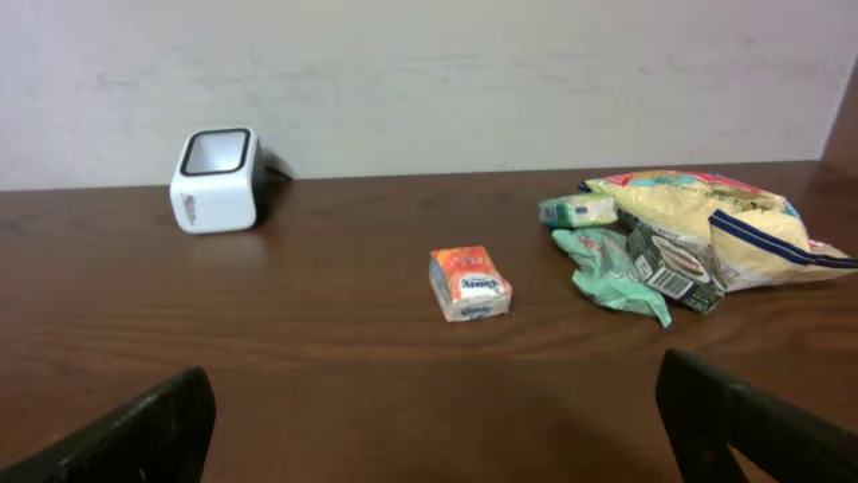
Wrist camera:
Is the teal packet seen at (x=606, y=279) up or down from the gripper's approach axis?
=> down
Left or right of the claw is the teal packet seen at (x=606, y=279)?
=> right
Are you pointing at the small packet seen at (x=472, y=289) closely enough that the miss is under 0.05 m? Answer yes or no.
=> No
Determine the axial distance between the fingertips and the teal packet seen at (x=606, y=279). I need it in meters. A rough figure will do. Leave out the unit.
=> 0.25
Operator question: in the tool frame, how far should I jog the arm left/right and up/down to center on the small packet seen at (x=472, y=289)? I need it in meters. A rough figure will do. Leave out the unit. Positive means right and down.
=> 0.04, 0.11
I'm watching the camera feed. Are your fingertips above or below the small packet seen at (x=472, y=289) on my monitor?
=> Below
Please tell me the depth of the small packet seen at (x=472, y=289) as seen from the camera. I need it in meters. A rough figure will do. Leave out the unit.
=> 0.35
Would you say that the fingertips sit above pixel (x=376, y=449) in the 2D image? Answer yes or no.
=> Yes
